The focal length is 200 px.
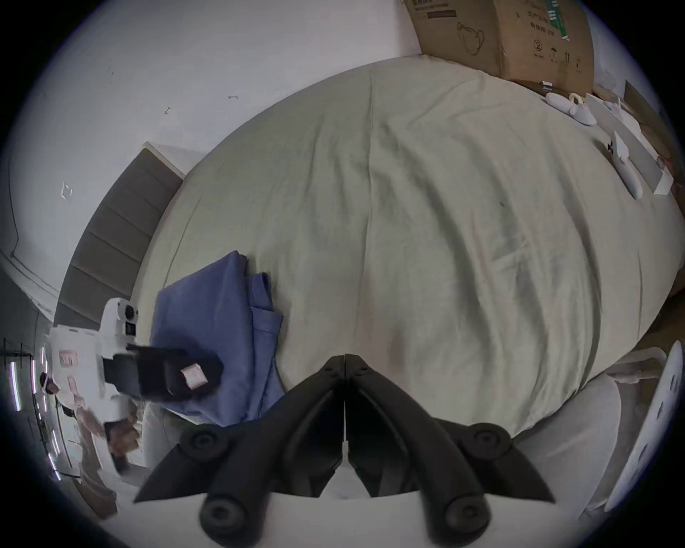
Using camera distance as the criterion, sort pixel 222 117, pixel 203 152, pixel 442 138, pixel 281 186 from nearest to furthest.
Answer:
pixel 442 138 < pixel 281 186 < pixel 222 117 < pixel 203 152

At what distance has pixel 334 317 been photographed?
0.546 ft

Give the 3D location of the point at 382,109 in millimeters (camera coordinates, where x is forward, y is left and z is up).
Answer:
(288, -73, 302)

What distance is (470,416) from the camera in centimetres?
9.6

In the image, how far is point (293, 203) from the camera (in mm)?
251

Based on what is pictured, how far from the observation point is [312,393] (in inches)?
2.69

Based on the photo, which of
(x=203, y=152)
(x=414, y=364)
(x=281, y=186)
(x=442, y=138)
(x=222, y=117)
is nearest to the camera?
(x=414, y=364)

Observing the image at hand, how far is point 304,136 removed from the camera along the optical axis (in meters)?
0.34

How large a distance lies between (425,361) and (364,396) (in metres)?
0.08

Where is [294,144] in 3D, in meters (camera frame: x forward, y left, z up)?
(0.342, 0.095, 0.258)

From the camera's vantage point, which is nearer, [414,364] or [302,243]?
[414,364]

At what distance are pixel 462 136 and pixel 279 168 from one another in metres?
0.29

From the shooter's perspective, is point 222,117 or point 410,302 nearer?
point 410,302

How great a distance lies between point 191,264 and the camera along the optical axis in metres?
0.32

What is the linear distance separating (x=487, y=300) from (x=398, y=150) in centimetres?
20.3

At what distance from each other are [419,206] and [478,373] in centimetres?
15.0

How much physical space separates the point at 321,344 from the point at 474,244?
0.15 metres

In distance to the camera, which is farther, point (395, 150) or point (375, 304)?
point (395, 150)

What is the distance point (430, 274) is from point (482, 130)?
0.23 m

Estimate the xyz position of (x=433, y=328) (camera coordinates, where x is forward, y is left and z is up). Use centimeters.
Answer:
(13.3, -6.5, -3.9)

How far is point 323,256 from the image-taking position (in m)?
0.20

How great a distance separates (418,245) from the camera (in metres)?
0.16

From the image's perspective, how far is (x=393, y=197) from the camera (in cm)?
19.3
